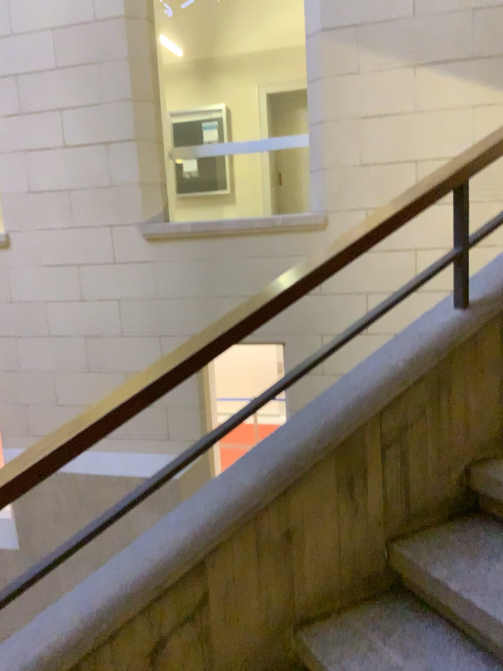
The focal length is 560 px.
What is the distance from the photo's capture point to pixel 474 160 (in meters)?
1.70

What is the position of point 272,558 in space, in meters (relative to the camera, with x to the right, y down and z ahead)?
(0.06, 0.60, 1.47)

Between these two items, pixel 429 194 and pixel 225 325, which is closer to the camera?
pixel 225 325

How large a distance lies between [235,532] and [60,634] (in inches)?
18.3

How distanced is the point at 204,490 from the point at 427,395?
699 mm

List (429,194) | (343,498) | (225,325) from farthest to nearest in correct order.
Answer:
(429,194) > (343,498) > (225,325)

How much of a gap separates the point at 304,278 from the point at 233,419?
41 cm

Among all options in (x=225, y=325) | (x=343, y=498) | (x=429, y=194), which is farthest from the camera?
(x=429, y=194)

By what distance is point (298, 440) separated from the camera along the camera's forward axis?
155 centimetres

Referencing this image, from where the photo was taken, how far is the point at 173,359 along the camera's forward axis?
1.38m

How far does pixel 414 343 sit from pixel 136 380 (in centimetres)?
89

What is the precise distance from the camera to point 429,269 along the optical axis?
174cm

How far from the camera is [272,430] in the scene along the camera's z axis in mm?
1719

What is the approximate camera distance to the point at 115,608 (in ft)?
4.33

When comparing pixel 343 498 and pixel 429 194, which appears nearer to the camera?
pixel 343 498

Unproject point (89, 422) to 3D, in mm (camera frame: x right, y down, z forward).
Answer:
(-370, 215, 1288)

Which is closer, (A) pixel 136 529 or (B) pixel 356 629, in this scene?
(B) pixel 356 629

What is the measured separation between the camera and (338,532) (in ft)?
5.11

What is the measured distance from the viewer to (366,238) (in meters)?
1.57

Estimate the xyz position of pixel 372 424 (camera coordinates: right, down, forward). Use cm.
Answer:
(34, 27, 157)

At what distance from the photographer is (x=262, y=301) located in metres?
1.46

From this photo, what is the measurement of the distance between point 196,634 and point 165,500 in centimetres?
35

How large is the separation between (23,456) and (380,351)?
1083 mm
